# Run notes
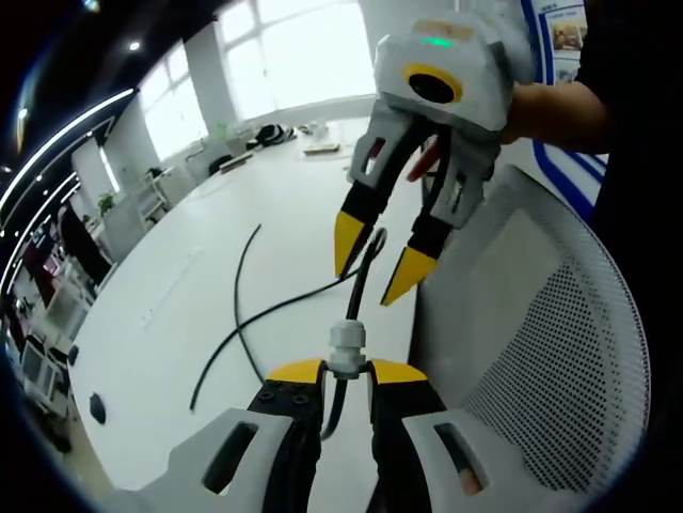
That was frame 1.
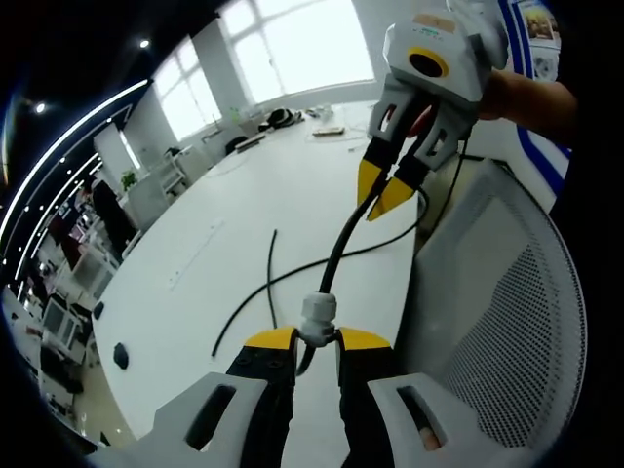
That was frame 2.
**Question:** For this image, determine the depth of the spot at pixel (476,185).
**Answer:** 0.20 m

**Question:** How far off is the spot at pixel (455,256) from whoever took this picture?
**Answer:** 0.24 m

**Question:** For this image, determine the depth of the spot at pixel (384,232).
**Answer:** 0.43 m

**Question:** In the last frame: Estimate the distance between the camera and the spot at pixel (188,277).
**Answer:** 0.49 m

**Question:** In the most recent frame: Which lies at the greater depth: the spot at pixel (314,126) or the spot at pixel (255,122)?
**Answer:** the spot at pixel (255,122)

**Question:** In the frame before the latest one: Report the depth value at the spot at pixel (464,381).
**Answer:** 0.19 m

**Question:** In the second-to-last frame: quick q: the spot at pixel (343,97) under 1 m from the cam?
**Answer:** no

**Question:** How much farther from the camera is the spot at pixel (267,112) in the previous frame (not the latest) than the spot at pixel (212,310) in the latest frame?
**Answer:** 1.58 m

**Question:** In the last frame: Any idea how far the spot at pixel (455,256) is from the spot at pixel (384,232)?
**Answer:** 0.19 m

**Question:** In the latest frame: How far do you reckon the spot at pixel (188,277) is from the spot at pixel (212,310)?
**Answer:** 0.16 m

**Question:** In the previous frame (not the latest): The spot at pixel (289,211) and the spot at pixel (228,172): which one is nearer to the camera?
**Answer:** the spot at pixel (289,211)

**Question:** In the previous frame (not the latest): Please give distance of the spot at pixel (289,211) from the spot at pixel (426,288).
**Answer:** 0.42 m

